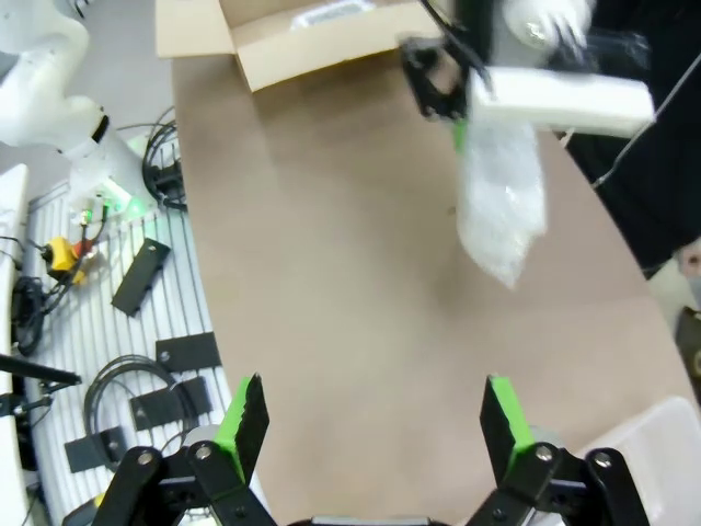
Measure how much further back the spot at (x=102, y=114) is relative to the spot at (x=495, y=82). A rough figure will do. Reply in plain English. -> It's 0.47 m deeper.
Measure how much further back the spot at (x=344, y=169) is relative to the spot at (x=264, y=352). A rough figure will do. Reply in plain English. -> It's 0.09 m deeper.
Depth reading at the spot at (x=268, y=56)? A rough figure will do. Reply in plain English. -> Its depth is about 0.53 m.
How far is the spot at (x=495, y=82) from the spot at (x=268, y=56)? A rough figure will do. Reply in plain English. -> My estimate is 0.51 m.
I'd like the distance from the camera to the spot at (x=214, y=220). A rough figure will do. Reply in plain English. -> I'd estimate 0.56 m.
Give the depth of the spot at (x=75, y=495) relative to the camera. A rough figure will do. Reply in plain English. -> I'd say 0.53 m.
